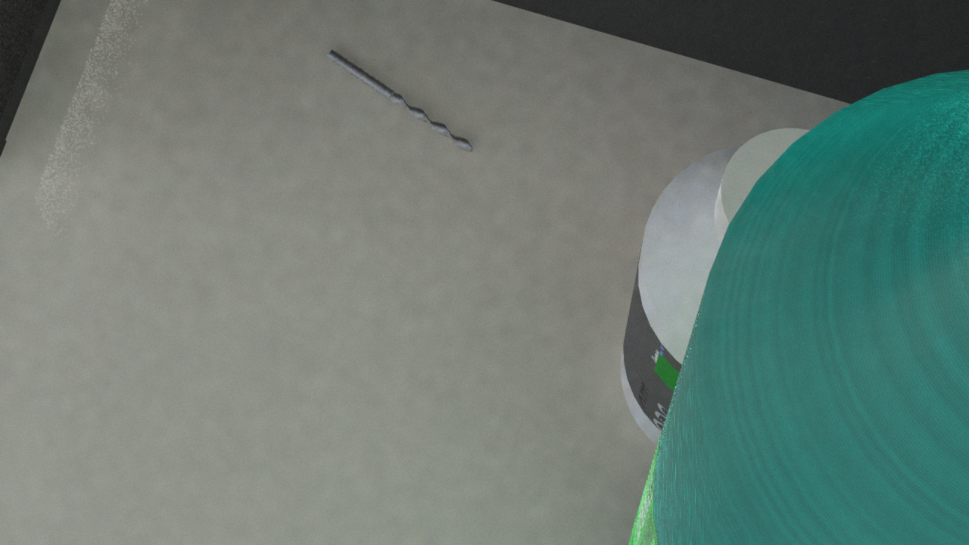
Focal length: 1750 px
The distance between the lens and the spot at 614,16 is 498 mm.
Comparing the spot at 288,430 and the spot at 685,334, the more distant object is the spot at 288,430.
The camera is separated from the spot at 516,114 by 500 mm.
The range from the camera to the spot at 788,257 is 217 mm.
